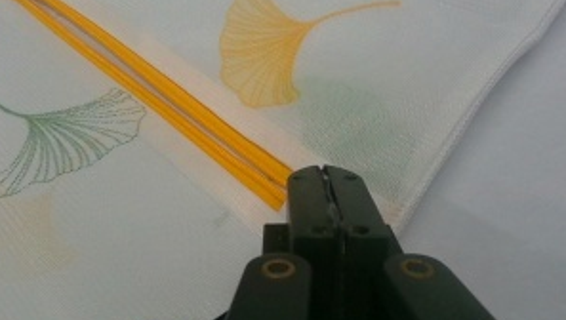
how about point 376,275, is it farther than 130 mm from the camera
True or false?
False

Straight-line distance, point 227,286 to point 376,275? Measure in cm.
Approximately 4.3 cm.

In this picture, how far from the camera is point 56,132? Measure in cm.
The depth is 15.4 cm.

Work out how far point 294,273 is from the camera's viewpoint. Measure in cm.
Close to 6.6 cm.

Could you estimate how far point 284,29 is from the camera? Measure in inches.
5.6 in.

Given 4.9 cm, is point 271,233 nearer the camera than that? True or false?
False

